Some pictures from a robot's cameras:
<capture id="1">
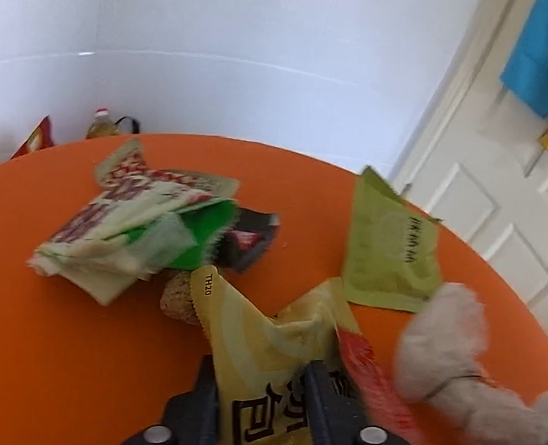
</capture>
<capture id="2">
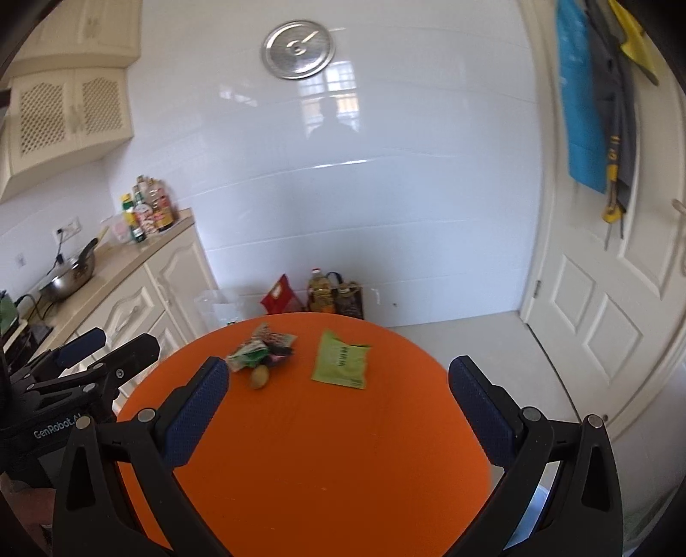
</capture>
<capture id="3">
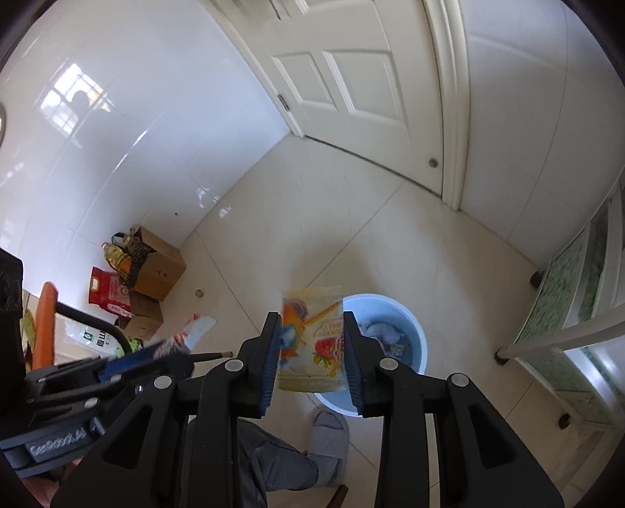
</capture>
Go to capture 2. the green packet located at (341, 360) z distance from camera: 0.367 meters.
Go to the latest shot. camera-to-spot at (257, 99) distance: 1.067 meters.
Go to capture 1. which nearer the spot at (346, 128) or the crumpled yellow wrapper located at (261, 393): The crumpled yellow wrapper located at (261, 393).
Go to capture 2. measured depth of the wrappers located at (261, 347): 0.403 meters.
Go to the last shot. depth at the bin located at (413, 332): 0.431 meters.
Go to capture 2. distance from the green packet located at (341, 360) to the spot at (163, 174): 1.278 meters.
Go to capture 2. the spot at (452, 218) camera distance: 1.116 meters.
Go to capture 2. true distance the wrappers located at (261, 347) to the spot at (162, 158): 1.189 meters.
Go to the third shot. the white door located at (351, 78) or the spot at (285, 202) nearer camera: The white door located at (351, 78).
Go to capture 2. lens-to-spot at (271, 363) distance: 0.386 meters.
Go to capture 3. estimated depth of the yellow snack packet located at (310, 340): 0.105 meters.
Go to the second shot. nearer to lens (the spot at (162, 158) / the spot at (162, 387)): The spot at (162, 387).
